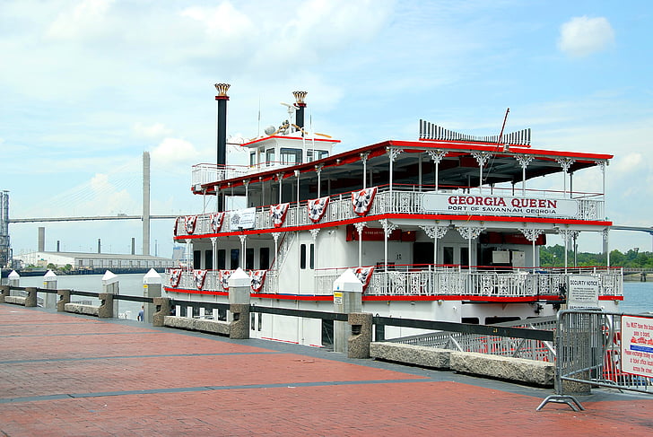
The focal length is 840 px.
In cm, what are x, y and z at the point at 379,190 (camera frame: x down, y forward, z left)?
(-107, 3225, -206)

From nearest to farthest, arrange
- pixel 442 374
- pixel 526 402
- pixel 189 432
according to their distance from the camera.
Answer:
1. pixel 189 432
2. pixel 526 402
3. pixel 442 374

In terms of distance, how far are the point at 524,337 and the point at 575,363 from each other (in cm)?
152

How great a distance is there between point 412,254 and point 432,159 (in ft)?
13.0

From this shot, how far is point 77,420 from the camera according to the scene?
8.64 metres

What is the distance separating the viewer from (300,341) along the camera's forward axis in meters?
29.0

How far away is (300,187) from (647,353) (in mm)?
28114

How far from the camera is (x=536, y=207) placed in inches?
1038

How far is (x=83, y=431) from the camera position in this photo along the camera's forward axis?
8.11 metres

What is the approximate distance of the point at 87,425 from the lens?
8.38 m

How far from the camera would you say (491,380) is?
39.4 ft

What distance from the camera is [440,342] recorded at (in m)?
18.9

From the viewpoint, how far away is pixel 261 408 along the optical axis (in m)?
9.52

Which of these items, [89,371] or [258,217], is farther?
[258,217]

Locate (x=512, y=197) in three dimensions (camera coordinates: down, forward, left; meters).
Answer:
(-0.64, 25.97, -5.79)

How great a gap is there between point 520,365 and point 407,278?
1319cm

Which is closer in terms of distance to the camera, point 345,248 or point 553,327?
point 553,327

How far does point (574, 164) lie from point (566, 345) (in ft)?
64.8

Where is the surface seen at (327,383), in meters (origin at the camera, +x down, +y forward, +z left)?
(2.31, 11.67, -0.02)

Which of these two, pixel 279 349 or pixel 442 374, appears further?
pixel 279 349

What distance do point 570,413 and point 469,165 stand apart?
1901 cm

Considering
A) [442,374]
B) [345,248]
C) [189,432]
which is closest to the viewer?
[189,432]

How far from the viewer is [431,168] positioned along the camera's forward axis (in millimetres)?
31859
